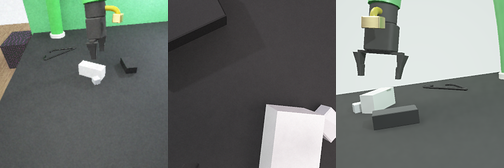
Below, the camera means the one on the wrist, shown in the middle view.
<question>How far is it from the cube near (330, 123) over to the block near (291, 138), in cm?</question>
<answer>4.6 cm</answer>
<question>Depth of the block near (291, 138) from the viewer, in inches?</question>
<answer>5.5 in</answer>
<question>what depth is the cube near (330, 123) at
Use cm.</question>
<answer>16.5 cm</answer>
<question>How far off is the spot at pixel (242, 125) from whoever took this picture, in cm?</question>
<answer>17.8 cm</answer>
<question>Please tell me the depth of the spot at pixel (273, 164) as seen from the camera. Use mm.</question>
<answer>139 mm</answer>
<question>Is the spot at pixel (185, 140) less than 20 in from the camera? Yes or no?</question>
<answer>yes</answer>
